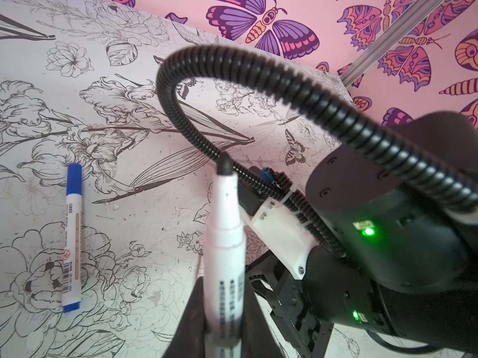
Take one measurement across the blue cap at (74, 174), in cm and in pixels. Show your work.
True span ≈ 3.2 cm
Edge pixels: (74, 163), (74, 193)
Apparent span = 193 - 163 = 30 px
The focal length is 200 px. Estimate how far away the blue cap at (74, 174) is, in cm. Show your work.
Distance from the camera = focal length * true span / apparent span = 200 * 3.2 / 30 = 21.3 cm
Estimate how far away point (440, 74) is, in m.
0.515
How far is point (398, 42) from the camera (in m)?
0.591
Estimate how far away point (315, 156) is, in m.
0.441
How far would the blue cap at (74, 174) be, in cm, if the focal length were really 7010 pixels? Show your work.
Distance from the camera = focal length * true span / apparent span = 7010 * 3.2 / 30 = 747.7 cm
